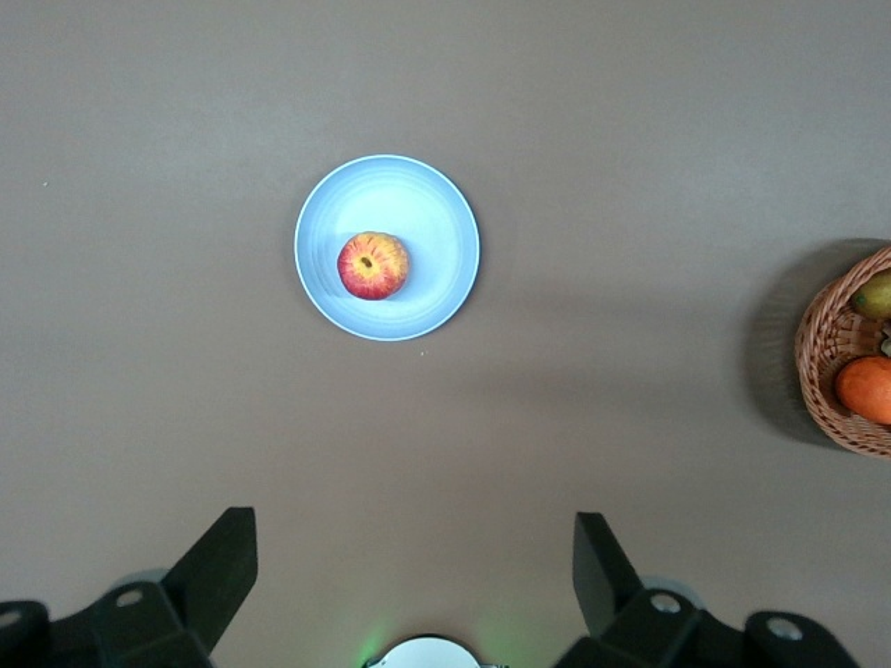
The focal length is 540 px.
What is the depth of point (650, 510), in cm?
67.9
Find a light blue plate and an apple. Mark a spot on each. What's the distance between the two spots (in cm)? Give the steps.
Light blue plate: at (394, 195), depth ≈ 58.7 cm
Apple: at (372, 260), depth ≈ 54.5 cm
Gap in the image plane ≈ 8.0 cm
Depth gap = 58.7 − 54.5 = 4.2 cm
Total distance = √(gap in the image plane² + depth gap²) = √(8.0² + 4.2²) = 9.0 cm
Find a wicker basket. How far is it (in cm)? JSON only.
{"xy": [833, 334], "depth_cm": 60.3}
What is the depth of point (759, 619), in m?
0.098
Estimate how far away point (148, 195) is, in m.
0.589
